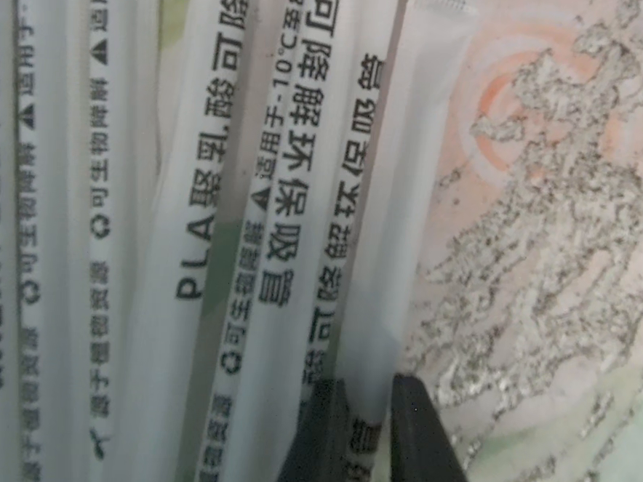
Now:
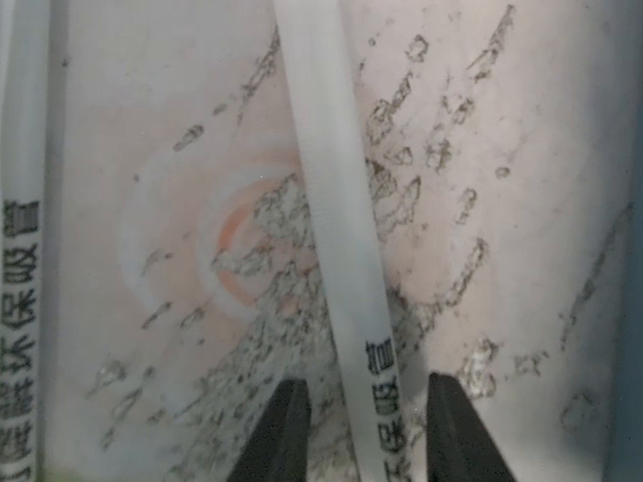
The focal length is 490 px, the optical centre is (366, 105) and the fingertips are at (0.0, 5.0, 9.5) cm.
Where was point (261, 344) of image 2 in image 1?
[509, 210]
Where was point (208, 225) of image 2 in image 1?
[470, 90]
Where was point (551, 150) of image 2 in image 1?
out of view
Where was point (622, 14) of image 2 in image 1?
out of view
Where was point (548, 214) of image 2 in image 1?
out of view
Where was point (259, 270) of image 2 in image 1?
[512, 137]
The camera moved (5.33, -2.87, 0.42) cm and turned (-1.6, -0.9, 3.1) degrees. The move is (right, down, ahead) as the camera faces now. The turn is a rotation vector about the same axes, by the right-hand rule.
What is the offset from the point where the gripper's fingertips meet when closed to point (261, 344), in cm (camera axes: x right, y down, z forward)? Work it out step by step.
Match in image 1: (509, 210)
Lens distortion: small
Corrected for the turn = (509, 210) rotated by (1.6, 0.9, -3.1) degrees = (522, 188)
Shift in x = 522 − 261 = 261 px
Pixels from centre = 522 − 366 = 156 px
Depth = (focal length × move right − pixels from centre × move ahead) ÷ shift = (490 × 5.33 − 156 × 0.42) ÷ 261 = (2611.7 − 65.52) ÷ 261 = 2546.18 ÷ 261 = 9.8 cm
Right of the camera ≈ -2.1 cm
Down from the camera ≈ 4.4 cm
From the fingertips = (right, down, depth) − fingertips = (-2.1, 4.4, 9.8) − (0.0, 5.0, 9.5) = (-2.1, -0.6, 0.3) cm
Between the fingers? maybe
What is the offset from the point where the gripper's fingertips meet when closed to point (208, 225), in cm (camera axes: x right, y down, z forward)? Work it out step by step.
Match in image 1: (470, 90)
Lens distortion: small
Corrected for the turn = (470, 90) rotated by (1.6, 0.9, -3.1) degrees = (477, 70)
Shift in x = 477 − 208 = 269 px
Pixels from centre = 477 − 366 = 111 px
Depth = (focal length × move right − pixels from centre × move ahead) ÷ shift = (490 × 5.33 − 111 × 0.42) ÷ 269 = (2611.7 − 46.62) ÷ 269 = 2565.08 ÷ 269 = 9.5 cm
Right of the camera = (x − centre x) × depth ÷ focal length = (208 − 366) × 9.5 ÷ 490 = -3.1 cm
Down from the camera = (y − centre y) × depth ÷ focal length = (225 − 105) × 9.5 ÷ 490 = 2.3 cm
From the fingertips = (right, down, depth) − fingertips = (-3.1, 2.3, 9.5) − (0.0, 5.0, 9.5) = (-3.1, -2.7, 0.0) cm
Between the fingers? no
